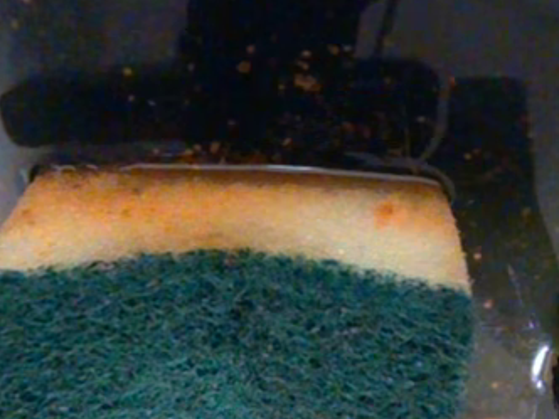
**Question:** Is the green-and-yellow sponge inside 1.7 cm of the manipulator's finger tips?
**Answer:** No.

